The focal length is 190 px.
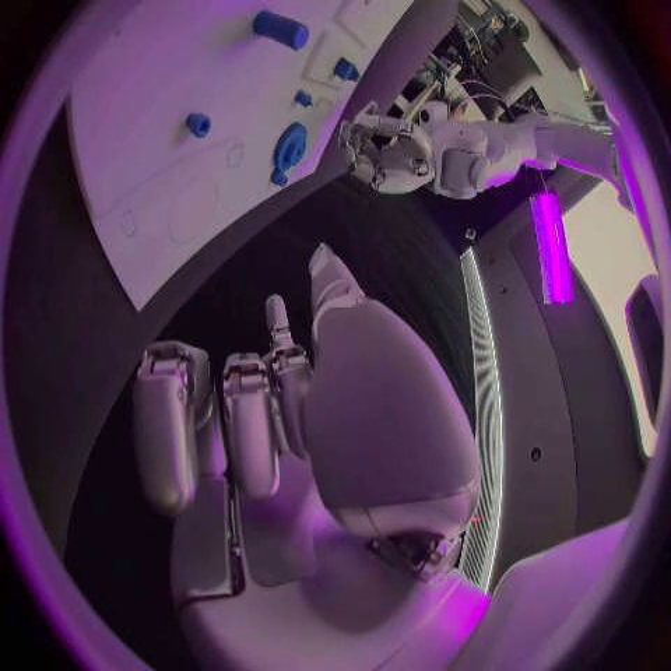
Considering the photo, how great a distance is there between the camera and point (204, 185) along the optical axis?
0.445 ft

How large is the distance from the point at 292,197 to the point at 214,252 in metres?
0.242

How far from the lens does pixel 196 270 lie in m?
0.233

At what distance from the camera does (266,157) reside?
19.1 cm

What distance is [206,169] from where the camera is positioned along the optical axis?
0.408ft

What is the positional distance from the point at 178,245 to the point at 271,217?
0.258m

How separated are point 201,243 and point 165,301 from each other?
0.083 meters

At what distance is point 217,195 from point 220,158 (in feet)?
0.125

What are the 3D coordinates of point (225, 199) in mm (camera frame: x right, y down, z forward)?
(-124, -127, 178)

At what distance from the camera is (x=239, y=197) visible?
201 mm

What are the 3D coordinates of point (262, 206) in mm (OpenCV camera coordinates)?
(-131, -194, 310)

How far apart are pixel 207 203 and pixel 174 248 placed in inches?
2.03

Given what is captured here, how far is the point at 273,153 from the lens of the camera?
0.642 feet

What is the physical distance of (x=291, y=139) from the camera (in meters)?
0.190

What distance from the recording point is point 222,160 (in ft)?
0.441

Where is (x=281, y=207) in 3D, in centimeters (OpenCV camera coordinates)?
(-11.5, -23.4, 38.8)

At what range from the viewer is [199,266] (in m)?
0.235
